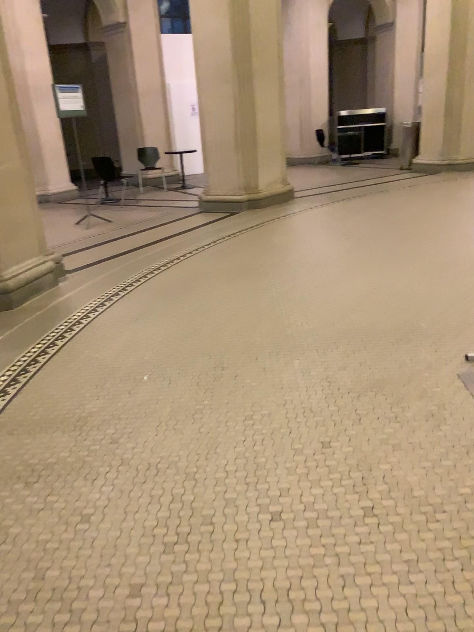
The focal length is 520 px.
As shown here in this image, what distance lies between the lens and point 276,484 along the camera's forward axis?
1.96 meters

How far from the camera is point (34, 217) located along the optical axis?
446 centimetres

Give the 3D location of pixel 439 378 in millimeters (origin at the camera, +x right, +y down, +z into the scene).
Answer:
(1026, 346, 2641)

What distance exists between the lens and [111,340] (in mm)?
3359

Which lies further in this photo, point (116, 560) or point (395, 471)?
point (395, 471)

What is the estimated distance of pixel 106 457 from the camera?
7.18 ft

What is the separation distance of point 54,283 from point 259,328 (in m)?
2.17

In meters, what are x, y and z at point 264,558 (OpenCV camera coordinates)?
(0.09, 0.78, 1.64)

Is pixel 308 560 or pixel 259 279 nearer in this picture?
pixel 308 560

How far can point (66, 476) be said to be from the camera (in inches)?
81.9

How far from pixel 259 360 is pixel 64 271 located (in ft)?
8.98

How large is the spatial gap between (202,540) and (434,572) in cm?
72

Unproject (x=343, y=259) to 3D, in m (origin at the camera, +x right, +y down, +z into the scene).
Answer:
(0.98, -0.45, 4.78)

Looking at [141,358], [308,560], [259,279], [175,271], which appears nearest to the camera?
[308,560]

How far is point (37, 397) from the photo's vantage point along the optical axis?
2.72m

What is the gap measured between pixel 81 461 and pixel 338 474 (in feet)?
3.42

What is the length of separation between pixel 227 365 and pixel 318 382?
54cm

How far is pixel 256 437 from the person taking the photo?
226 cm

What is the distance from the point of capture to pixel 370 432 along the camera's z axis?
2240 millimetres

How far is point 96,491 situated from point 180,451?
37cm

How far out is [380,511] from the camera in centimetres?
179

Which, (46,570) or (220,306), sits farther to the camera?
(220,306)

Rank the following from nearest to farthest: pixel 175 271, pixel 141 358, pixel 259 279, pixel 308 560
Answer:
pixel 308 560
pixel 141 358
pixel 259 279
pixel 175 271
